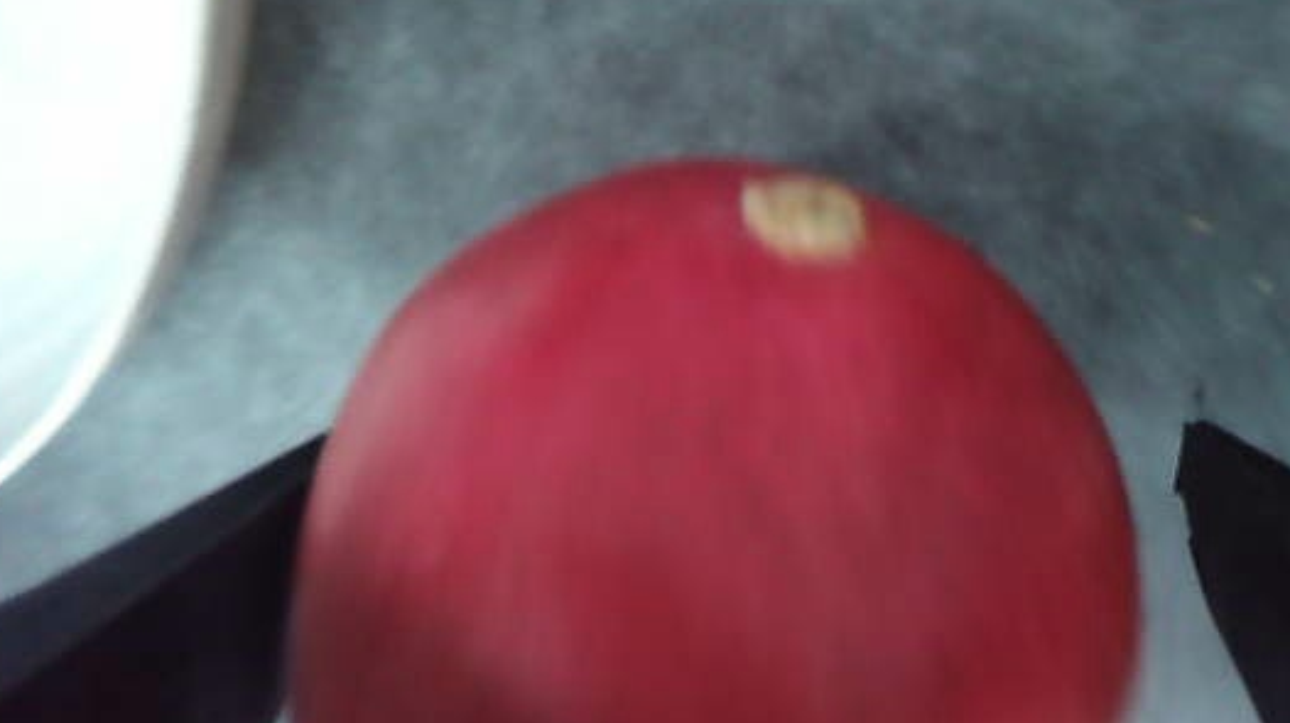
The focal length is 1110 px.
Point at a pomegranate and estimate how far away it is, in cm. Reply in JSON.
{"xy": [717, 484], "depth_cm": 7.8}
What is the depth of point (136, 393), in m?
0.175
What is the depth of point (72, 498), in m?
0.183
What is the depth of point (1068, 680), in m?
0.082
